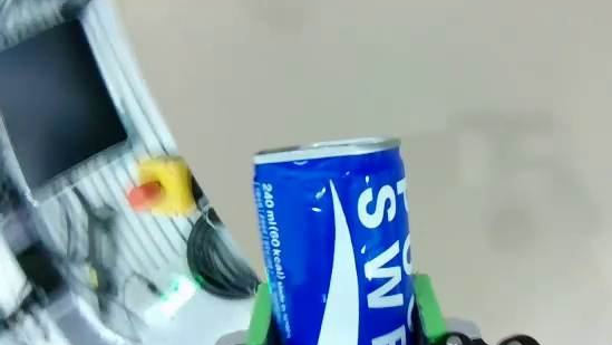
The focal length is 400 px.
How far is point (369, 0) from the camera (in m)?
0.311
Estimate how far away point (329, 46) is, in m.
0.328
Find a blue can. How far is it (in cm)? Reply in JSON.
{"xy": [330, 199], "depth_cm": 11.0}
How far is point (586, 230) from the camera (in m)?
0.331
